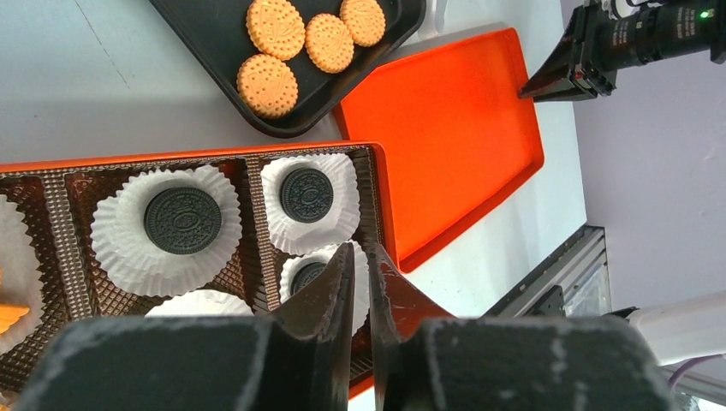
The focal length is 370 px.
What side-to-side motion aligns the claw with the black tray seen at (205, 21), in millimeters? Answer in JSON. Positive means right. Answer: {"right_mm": -114}
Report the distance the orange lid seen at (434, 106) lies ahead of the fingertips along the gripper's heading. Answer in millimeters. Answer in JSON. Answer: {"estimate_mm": 272}
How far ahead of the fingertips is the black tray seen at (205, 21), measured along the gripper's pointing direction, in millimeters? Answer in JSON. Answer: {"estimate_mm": 190}
